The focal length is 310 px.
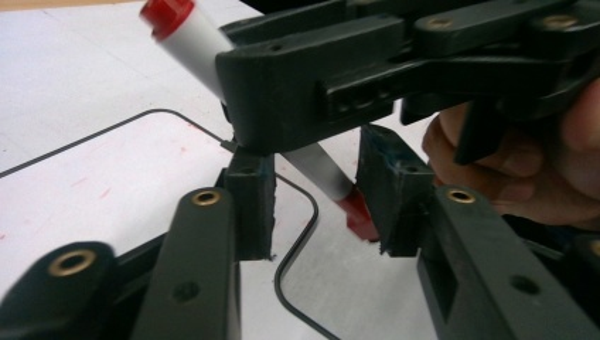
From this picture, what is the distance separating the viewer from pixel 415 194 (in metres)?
0.080

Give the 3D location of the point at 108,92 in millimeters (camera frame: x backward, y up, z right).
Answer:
(-255, 65, -160)

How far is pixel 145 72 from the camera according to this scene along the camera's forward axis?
0.290 metres

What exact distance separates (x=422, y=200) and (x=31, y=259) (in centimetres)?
17.7

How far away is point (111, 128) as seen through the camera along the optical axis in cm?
22.3

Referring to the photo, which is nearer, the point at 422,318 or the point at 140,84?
the point at 422,318

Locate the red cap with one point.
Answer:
(358, 216)

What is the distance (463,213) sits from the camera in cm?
6.9

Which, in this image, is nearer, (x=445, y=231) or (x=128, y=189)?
(x=445, y=231)

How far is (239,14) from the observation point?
486 millimetres

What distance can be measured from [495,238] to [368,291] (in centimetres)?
14.6

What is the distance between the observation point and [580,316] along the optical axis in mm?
46

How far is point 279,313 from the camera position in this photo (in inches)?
6.38

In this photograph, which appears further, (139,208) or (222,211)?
(139,208)

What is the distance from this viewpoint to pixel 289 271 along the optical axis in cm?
18.6

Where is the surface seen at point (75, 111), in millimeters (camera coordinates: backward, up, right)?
(-229, 44, -169)

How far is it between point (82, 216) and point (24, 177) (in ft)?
0.144

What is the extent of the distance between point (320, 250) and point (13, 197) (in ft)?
0.582
